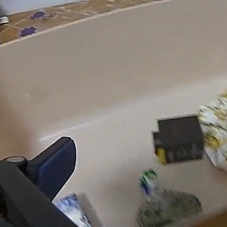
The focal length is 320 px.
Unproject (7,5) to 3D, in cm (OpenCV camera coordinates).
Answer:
(-20.3, -19.4, 55.5)

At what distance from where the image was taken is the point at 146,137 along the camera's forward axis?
0.319 meters

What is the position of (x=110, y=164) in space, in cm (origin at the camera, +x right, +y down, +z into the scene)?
(-0.3, 4.9, 30.5)

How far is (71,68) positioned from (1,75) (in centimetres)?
6.8

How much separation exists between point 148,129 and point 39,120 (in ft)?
0.372

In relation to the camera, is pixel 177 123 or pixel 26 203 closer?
pixel 26 203

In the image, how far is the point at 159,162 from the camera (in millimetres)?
293

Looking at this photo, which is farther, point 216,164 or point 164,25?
point 164,25

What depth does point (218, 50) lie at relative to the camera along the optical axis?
0.330 metres

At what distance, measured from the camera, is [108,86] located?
0.328 metres

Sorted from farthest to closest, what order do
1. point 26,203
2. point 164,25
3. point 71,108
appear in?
point 71,108
point 164,25
point 26,203

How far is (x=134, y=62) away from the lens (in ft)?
1.043

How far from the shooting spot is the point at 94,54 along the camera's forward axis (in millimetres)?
301

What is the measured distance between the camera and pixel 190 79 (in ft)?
1.141

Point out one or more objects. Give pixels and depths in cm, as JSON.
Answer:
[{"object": "beige plastic bin", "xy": [117, 52], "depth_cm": 30.6}, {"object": "green-and-white packet", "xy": [165, 205], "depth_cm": 26.2}, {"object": "black box", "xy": [178, 140], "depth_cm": 27.9}, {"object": "crumpled yellow-patterned wrapper", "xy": [223, 125], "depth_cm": 28.3}]

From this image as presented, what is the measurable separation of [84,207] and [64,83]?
119 mm

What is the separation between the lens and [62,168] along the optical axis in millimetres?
132

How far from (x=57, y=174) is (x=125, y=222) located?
153 millimetres
